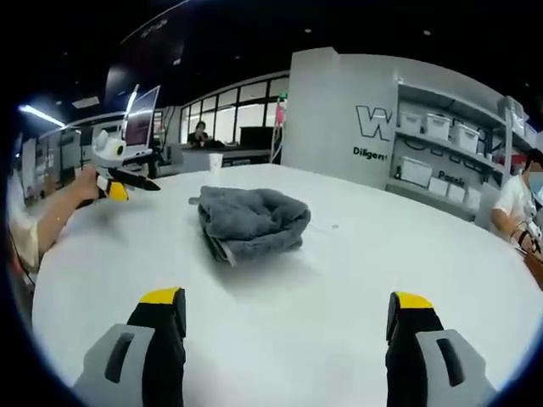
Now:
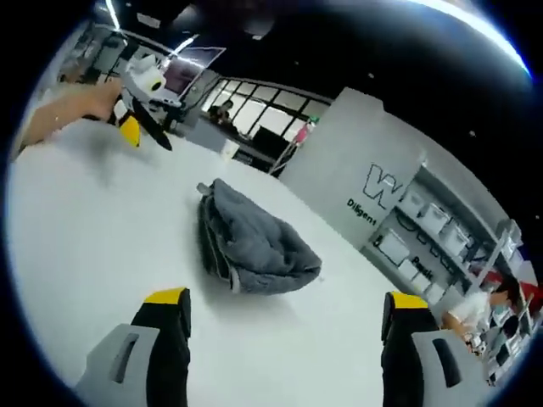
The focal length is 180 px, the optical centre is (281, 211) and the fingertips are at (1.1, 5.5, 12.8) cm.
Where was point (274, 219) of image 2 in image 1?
[254, 191]
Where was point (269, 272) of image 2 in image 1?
[260, 234]
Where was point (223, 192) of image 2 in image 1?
[208, 194]
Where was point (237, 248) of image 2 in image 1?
[218, 225]
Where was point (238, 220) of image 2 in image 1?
[215, 205]
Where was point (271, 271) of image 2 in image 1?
[262, 233]
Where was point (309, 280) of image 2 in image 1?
[302, 227]
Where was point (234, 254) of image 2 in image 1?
[216, 230]
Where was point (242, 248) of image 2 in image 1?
[222, 223]
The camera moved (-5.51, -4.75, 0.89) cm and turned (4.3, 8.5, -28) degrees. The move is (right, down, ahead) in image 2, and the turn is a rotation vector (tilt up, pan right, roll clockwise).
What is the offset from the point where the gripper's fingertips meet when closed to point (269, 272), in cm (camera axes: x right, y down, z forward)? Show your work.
In image 1: (260, 234)
Lens distortion: small
Without the rotation = (260, 234) rotated by (-4.3, -8.5, 28) degrees = (221, 229)
Disparity in x = 221 - 269 = -48 px
Pixels from centre = 221 - 281 = -60 px
Depth = (focal length × move right - pixels from centre × move ahead) / disparity = (180 × (-5.51) - (-60) × 0.89) / (-48) = (-991.8 - (-53.4)) / (-48) = -938.4 / (-48) = 19.6 cm
Right of the camera ≈ -1.4 cm
Down from the camera ≈ 7.0 cm
From the fingertips = (right, down, depth) - fingertips = (-1.4, 7.0, 19.6) - (1.1, 5.5, 12.8) = (-2.5, 1.5, 6.8) cm
Would the fingertips close on that exact spot? no
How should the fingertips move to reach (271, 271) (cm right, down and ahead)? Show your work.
In image 1: (262, 233)
Lens distortion: small
Without the rotation = (262, 233) rotated by (-4.3, -8.5, 28) degrees = (223, 229)
Disparity in x = 223 - 271 = -48 px
Pixels from centre = 223 - 281 = -58 px
Depth = (focal length × move right - pixels from centre × move ahead) / disparity = (180 × (-5.51) - (-58) × 0.89) / (-48) = (-991.8 - (-51.62)) / (-48) = -940.18 / (-48) = 19.6 cm
Right of the camera ≈ -1.2 cm
Down from the camera ≈ 6.9 cm
From the fingertips = (right, down, depth) - fingertips = (-1.2, 6.9, 19.6) - (1.1, 5.5, 12.8) = (-2.3, 1.4, 6.8) cm
Would the fingertips close on that exact spot? no
